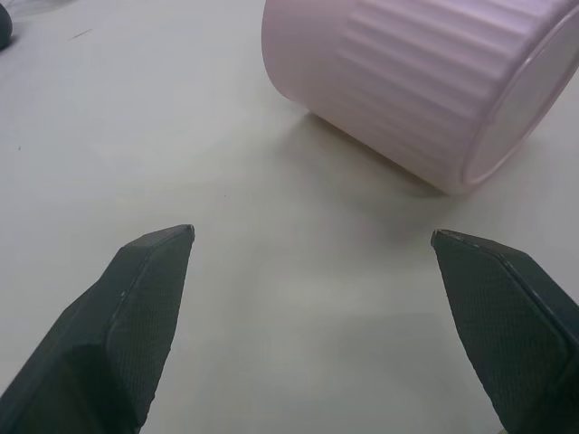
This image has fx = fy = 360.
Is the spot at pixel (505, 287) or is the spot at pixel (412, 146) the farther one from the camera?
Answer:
the spot at pixel (412, 146)
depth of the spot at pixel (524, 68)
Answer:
9 centimetres
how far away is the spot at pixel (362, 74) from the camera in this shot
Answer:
12 centimetres
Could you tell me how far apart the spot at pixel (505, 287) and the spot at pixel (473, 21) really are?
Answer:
7 centimetres
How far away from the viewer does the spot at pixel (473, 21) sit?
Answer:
10 centimetres
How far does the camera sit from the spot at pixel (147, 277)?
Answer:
7 centimetres
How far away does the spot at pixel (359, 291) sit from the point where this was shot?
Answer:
12 centimetres
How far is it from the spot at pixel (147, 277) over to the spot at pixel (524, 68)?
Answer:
10 centimetres
